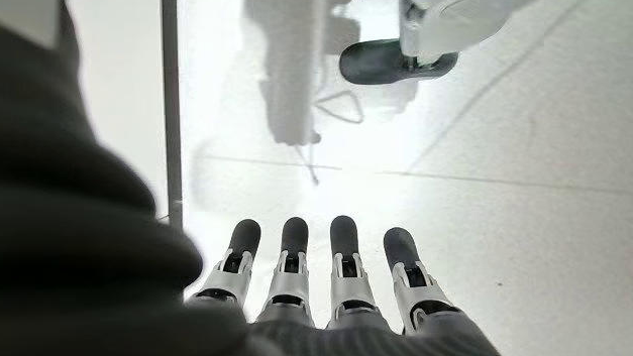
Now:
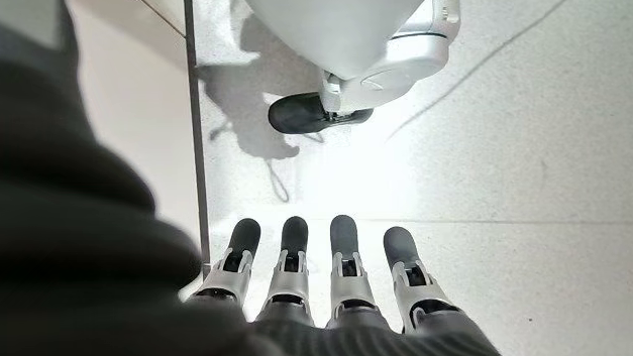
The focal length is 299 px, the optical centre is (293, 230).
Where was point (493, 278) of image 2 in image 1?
[465, 239]
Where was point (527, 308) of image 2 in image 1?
[498, 272]
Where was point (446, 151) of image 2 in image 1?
[432, 100]
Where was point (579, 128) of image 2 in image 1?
[577, 83]
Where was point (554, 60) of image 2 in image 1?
[557, 4]
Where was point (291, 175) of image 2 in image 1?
[268, 115]
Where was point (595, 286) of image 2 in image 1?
[572, 256]
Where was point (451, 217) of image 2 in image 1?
[430, 172]
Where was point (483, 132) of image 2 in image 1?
[472, 81]
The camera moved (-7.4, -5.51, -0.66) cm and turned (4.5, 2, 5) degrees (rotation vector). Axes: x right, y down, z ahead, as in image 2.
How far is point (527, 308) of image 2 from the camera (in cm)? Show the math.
Match in image 1: (498, 272)
Lens distortion: small
With the camera's turn undone = (498, 272) rotated by (-4.5, -2, -5) degrees = (489, 277)
Parallax in x = 489 − 527 = -38 px
Pixels from centre = 489 − 293 = 196 px
Depth = (focal length × move right − pixels from centre × move ahead) / parallax = (299 × (-7.4) − 196 × (-0.66)) / (-38) = (-2212.6 − (-129.36)) / (-38) = -2083.24 / (-38) = 54.8 cm
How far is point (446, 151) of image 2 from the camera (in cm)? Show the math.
Match in image 1: (432, 100)
Lens distortion: small
With the camera's turn undone = (432, 100) rotated by (-4.5, -2, -5) degrees = (405, 118)
Parallax in x = 405 − 446 = -41 px
Pixels from centre = 405 − 293 = 112 px
Depth = (focal length × move right − pixels from centre × move ahead) / parallax = (299 × (-7.4) − 112 × (-0.66)) / (-41) = (-2212.6 − (-73.92)) / (-41) = -2138.68 / (-41) = 52.2 cm
